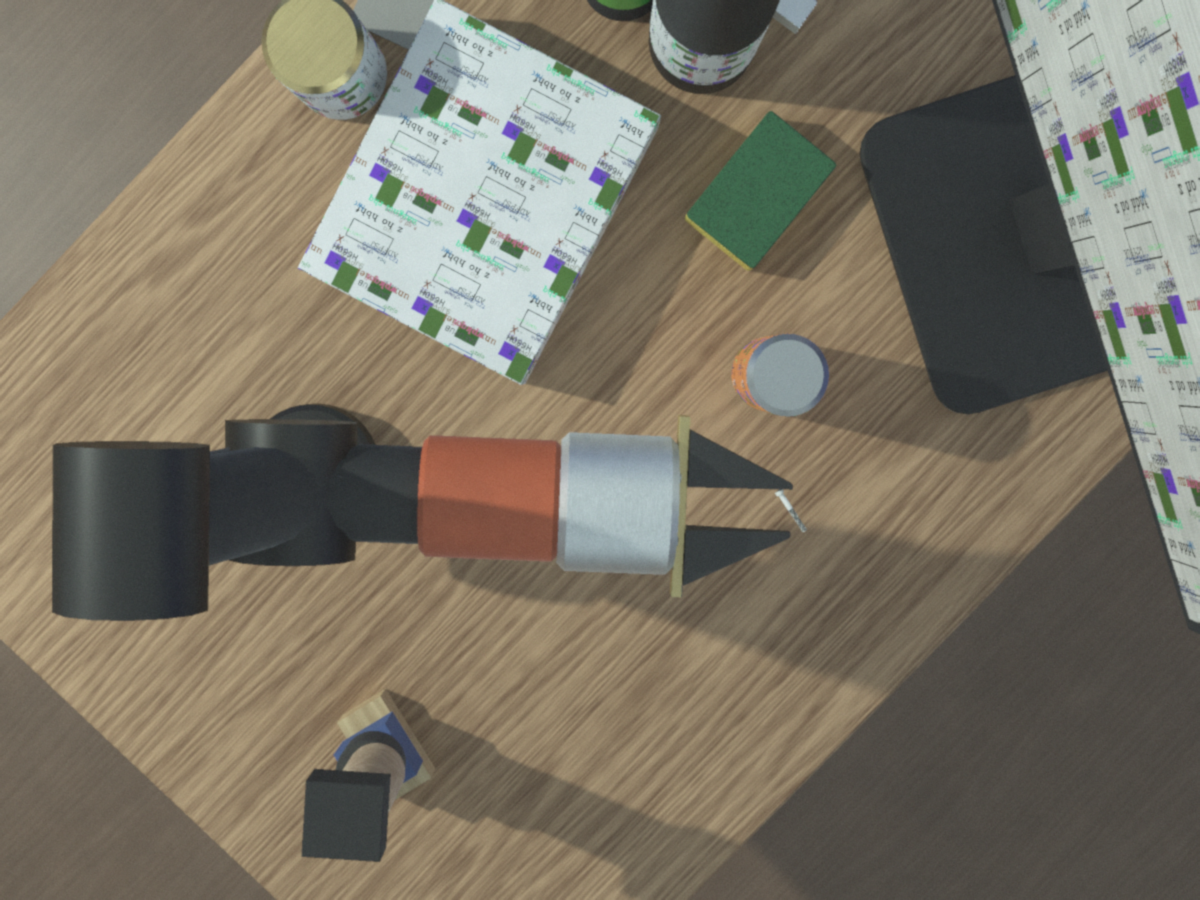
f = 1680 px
what depth is the sponge at pixel (760, 191) at
Give it in meters.
Somewhere near 1.166 m.
Distance of the block at pixel (793, 13) relative to the box at pixel (480, 191) (meters)?
Looks like 0.254 m.
Camera distance of the spot at pixel (645, 536) (meters)?
0.881 m or so.
The sponge at pixel (760, 191) and the can at pixel (324, 56): distance (meters)?
About 0.310 m apart.
Depth check: is the spot at pixel (155, 540) in front of the can at pixel (324, 56) from the camera's point of view? (yes/no)
Yes.
Which one's further back, the spot at pixel (885, 872) or the box at pixel (480, 191)?
The more distant is the spot at pixel (885, 872).
Distance, the spot at pixel (1138, 206) to the spot at pixel (155, 540) (meters)?
Looks like 0.540 m.
